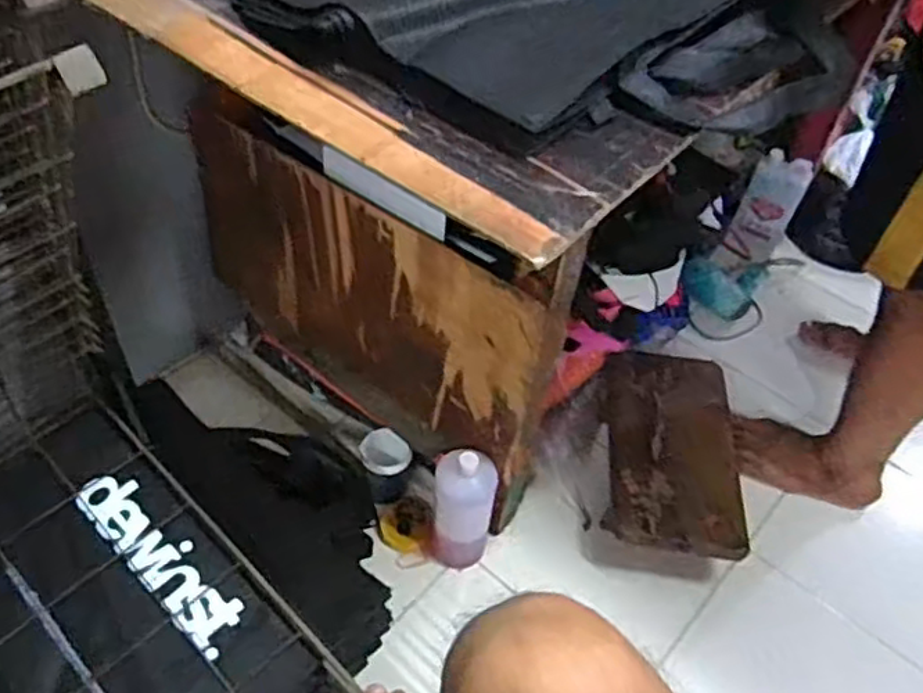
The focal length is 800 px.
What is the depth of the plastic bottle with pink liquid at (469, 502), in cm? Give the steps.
Edge pixels: (467, 449), (463, 569)
True span ≈ 16.9 cm
Apparent span = √((467 − 463)² + (569 − 449)²) = 120 px
Distance from the camera = focal length × true span ÷ apparent span = 800 × 16.9 ÷ 120 = 112.7 cm
